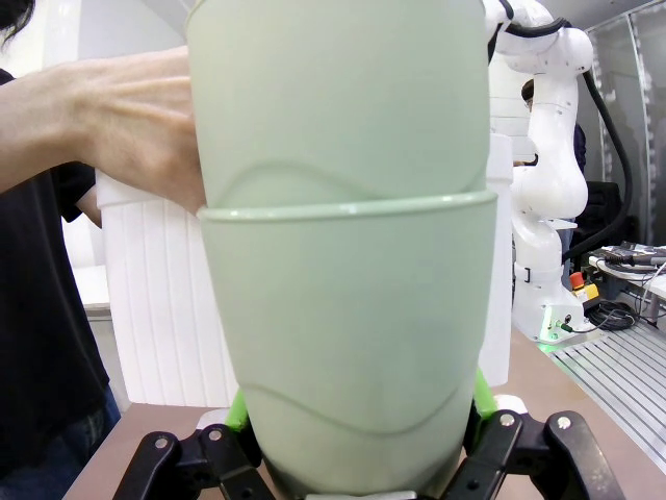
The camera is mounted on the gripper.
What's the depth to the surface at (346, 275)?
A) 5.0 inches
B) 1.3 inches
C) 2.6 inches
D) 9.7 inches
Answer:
C) 2.6 inches
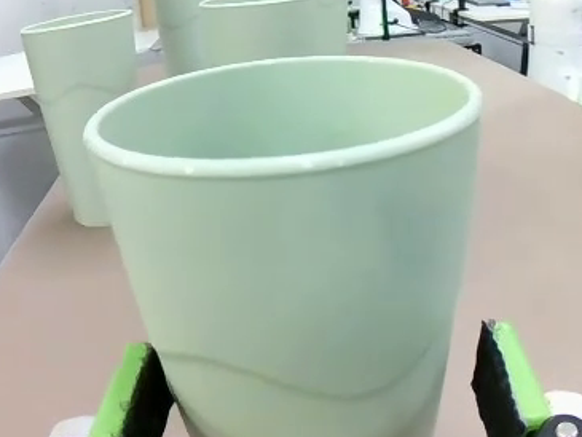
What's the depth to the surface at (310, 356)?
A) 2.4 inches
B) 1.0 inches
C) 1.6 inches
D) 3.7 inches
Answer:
D) 3.7 inches
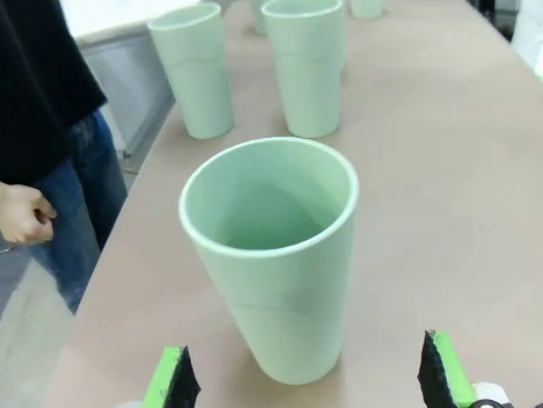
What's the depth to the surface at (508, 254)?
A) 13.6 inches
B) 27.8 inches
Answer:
A) 13.6 inches
